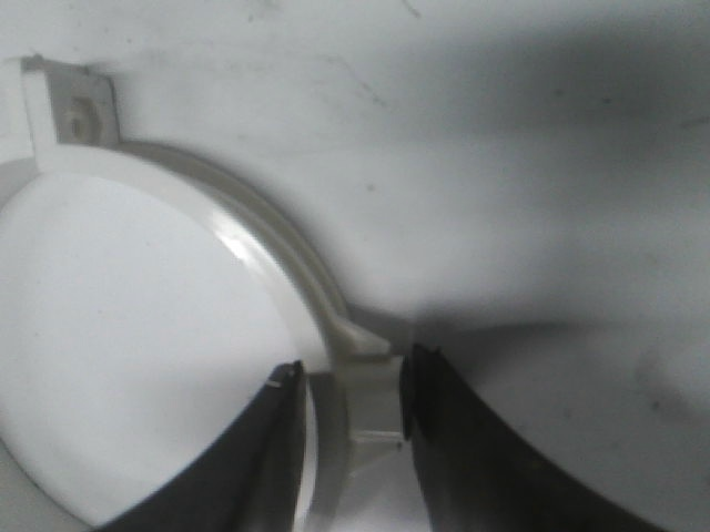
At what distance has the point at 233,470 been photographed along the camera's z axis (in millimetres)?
75

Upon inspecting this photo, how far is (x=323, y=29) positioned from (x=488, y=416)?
84 millimetres

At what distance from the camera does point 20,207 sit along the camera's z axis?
14.1 cm

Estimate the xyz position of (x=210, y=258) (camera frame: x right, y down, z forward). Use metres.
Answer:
(-0.034, 0.001, 0.132)

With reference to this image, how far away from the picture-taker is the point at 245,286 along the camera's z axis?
0.432 ft

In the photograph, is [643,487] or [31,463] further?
[31,463]

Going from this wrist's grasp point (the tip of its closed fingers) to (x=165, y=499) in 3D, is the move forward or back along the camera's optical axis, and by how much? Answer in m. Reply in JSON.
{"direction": "back", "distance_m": 0.048}

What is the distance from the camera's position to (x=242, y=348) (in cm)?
13.5

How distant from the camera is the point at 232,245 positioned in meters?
0.106

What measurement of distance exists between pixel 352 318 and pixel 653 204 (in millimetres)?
67

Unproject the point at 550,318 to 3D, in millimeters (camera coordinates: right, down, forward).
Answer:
(42, 14, 117)

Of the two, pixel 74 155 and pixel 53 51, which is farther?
pixel 53 51

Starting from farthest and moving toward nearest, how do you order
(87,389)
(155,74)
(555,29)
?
(87,389), (155,74), (555,29)

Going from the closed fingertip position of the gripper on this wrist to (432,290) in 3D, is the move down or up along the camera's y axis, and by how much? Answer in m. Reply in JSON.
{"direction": "up", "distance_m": 0.024}

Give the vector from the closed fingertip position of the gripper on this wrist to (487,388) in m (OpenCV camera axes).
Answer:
(0.027, -0.002, 0.006)

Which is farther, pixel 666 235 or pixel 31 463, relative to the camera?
pixel 31 463

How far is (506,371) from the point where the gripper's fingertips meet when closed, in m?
0.032

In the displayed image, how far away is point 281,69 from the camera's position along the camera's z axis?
12.1cm

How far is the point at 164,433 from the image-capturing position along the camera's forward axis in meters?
0.145

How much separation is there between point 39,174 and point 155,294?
40 mm

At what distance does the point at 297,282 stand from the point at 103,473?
0.093 metres

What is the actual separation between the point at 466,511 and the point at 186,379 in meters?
0.088

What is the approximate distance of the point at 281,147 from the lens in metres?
0.124

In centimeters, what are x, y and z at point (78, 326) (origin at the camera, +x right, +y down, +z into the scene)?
(-7.2, 1.9, 14.6)

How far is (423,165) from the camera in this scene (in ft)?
0.385

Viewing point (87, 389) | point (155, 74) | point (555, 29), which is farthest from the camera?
point (87, 389)

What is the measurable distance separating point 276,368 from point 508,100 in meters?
0.072
